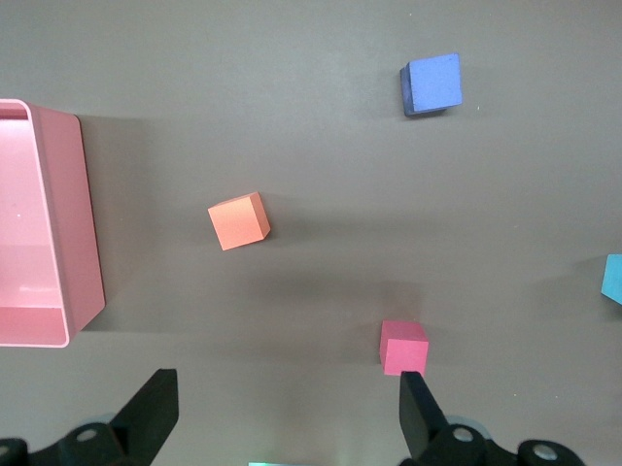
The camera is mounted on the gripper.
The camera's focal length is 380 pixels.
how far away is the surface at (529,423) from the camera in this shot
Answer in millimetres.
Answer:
About 629 mm.
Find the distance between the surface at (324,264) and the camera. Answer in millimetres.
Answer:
About 575 mm.
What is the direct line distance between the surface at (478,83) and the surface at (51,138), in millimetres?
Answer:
About 560 mm.
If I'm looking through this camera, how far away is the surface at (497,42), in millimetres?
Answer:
About 489 mm.
